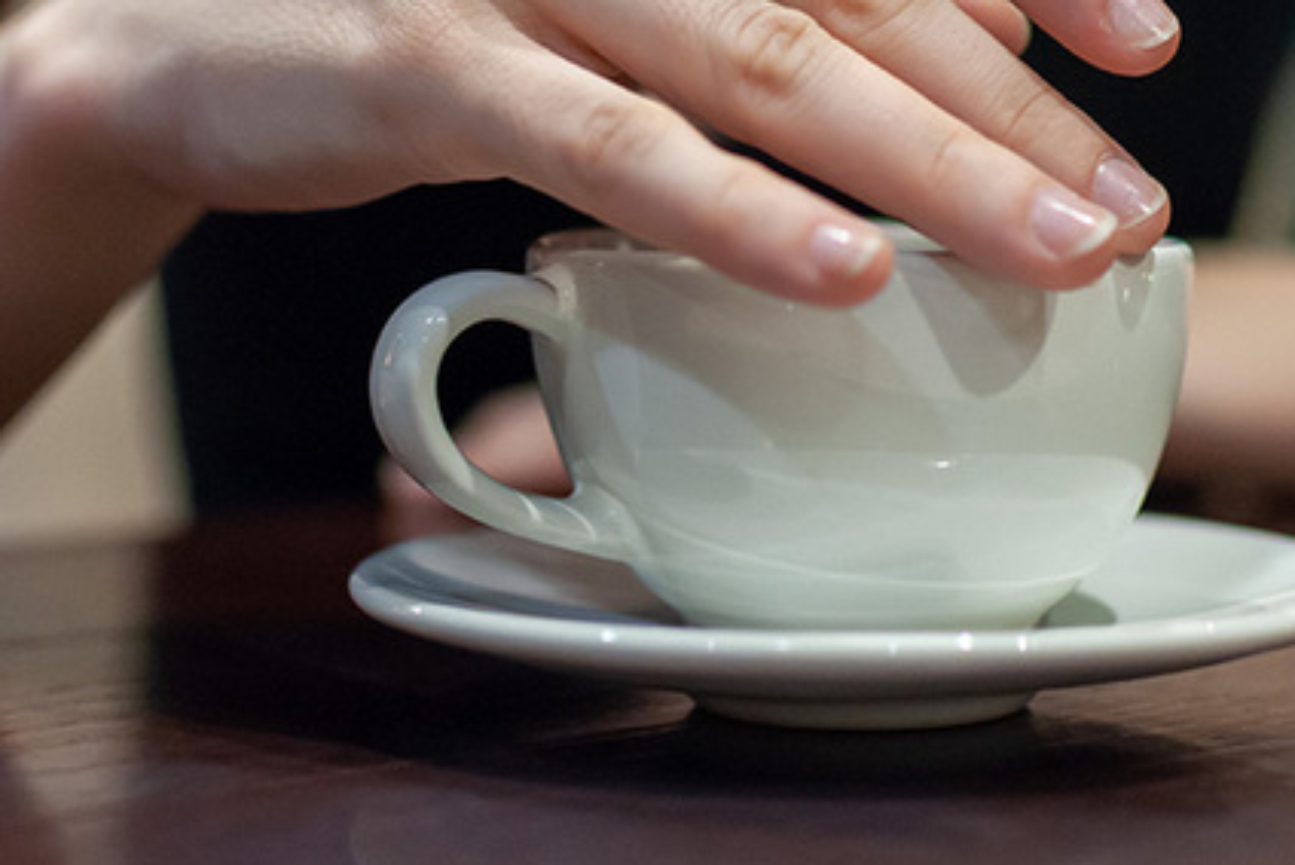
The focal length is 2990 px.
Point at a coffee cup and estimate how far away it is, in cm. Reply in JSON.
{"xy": [813, 429], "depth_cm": 42.7}
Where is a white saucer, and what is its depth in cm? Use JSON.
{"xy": [875, 670], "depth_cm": 39.3}
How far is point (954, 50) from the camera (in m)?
0.465
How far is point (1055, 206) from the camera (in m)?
0.426
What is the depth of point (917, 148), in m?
0.438
